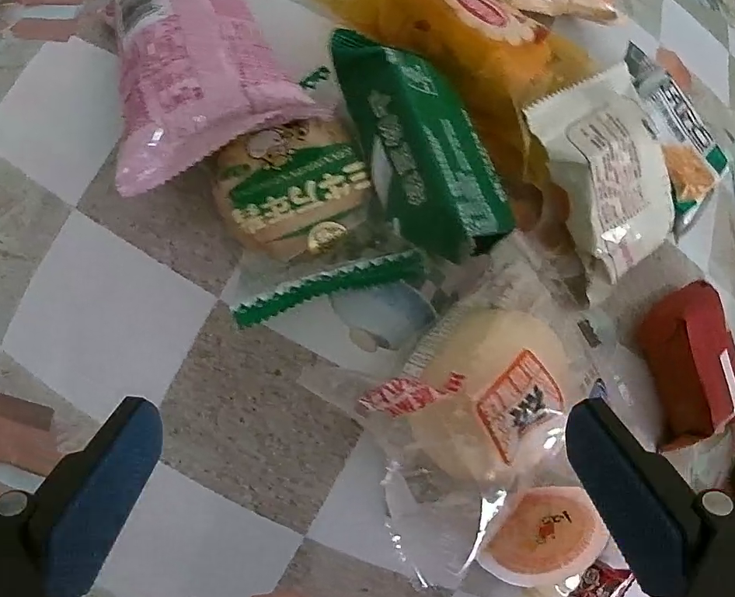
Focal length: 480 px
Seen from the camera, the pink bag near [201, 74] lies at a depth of 11.6 cm.
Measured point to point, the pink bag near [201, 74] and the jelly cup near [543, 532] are 18.4 cm apart.
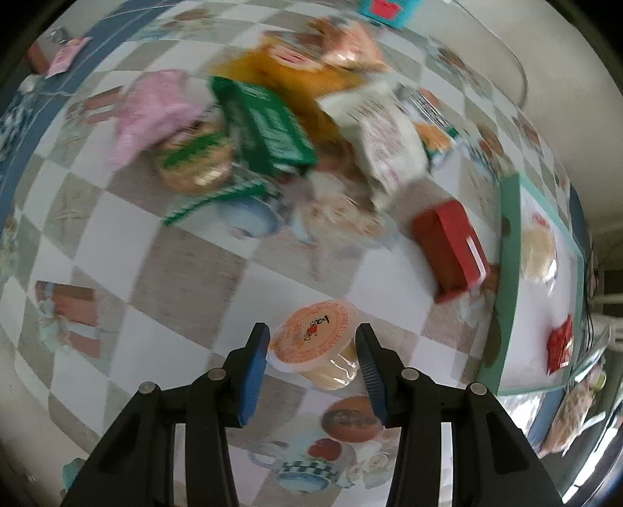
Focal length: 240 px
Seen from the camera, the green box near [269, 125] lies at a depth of 11.2 cm.
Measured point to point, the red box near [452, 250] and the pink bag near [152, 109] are 20.4 cm apart.
